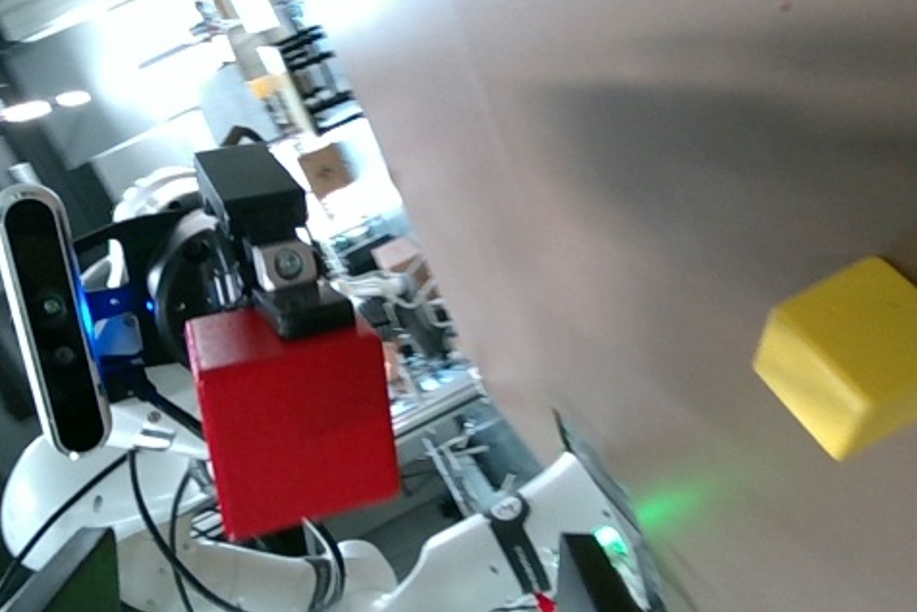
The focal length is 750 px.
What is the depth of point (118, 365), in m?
0.34
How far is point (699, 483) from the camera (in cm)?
58.1
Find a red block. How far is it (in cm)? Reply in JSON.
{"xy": [294, 410], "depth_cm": 24.3}
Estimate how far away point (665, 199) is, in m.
0.42
